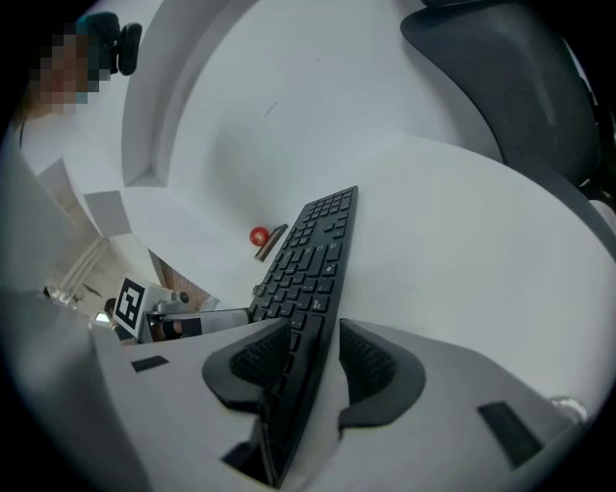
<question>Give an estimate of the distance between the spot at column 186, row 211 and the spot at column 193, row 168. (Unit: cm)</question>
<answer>Just about 24.5cm.</answer>
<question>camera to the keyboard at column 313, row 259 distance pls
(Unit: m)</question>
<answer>About 0.162m.</answer>
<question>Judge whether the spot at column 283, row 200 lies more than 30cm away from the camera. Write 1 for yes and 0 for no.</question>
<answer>1</answer>
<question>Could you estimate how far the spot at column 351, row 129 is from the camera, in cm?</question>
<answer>I'd estimate 32.2cm.</answer>
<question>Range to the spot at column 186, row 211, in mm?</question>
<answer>It's 596mm away.</answer>
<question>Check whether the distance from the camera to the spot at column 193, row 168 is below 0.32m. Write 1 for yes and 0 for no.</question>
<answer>0</answer>
